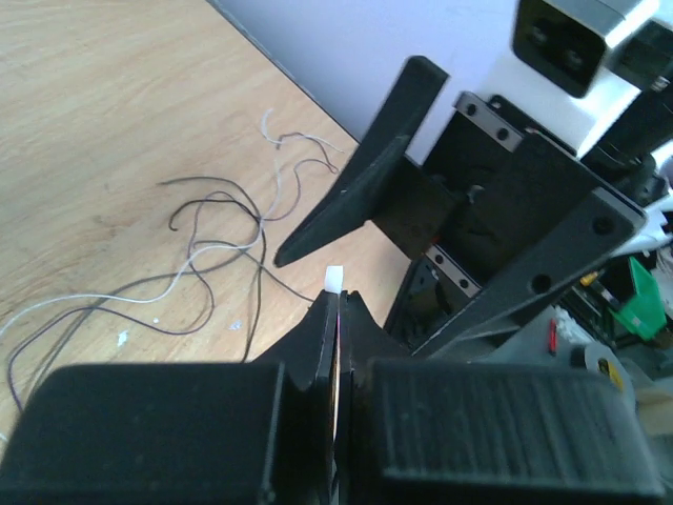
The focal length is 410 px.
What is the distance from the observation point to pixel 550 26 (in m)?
0.161

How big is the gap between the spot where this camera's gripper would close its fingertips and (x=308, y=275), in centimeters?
40.7

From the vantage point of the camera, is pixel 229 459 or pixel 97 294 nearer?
pixel 229 459

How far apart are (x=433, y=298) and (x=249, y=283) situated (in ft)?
0.891

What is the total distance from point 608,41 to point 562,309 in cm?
86.8

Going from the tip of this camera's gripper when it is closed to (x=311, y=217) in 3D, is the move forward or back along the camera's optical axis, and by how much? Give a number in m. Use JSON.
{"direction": "forward", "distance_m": 0.061}

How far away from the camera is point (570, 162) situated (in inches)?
6.88

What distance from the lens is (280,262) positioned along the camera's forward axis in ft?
0.706

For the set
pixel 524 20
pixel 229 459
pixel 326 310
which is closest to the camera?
pixel 229 459

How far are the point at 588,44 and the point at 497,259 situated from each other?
0.344 feet

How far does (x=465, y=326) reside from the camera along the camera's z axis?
0.179 metres

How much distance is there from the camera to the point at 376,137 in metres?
0.209

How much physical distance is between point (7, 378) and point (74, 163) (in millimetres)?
230

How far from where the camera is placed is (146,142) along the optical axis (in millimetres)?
509

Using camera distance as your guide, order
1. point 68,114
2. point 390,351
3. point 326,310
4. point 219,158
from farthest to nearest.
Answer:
point 219,158 → point 68,114 → point 326,310 → point 390,351

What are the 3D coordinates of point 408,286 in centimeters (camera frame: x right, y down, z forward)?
(11.2, 5.2, 64.8)

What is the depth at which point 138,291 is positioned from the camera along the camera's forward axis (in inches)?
16.54

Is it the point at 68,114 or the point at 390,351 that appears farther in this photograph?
the point at 68,114

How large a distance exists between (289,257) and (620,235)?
5.81 inches

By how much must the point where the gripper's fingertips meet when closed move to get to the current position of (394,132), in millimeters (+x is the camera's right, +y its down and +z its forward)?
(35, -78, 54)

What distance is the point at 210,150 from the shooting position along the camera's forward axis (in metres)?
0.560

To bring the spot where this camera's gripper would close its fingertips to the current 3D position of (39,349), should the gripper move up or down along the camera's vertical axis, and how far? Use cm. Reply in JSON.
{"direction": "down", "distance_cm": 6.5}

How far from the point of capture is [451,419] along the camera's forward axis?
31mm

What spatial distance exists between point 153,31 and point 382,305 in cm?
52.9

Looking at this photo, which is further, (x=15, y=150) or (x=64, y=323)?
(x=15, y=150)

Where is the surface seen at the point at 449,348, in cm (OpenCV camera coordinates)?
(5.3, 4.5, 19.2)

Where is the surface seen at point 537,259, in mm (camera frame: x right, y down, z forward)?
(84, 2, 171)
